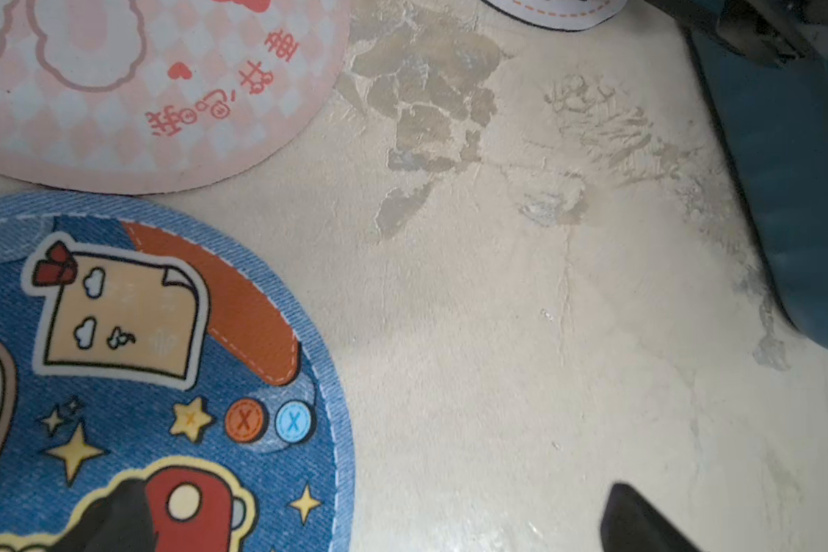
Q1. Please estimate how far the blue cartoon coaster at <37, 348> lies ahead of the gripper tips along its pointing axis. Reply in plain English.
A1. The forward offset of the blue cartoon coaster at <37, 348> from the gripper's fingertips along the approach axis is 5.4cm.

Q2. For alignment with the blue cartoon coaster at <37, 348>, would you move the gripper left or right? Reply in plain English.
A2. Relative to the gripper, the blue cartoon coaster at <37, 348> is on the left.

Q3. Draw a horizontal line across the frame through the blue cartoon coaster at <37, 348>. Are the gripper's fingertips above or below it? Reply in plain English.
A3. In the frame, the gripper's fingertips are below the blue cartoon coaster at <37, 348>.

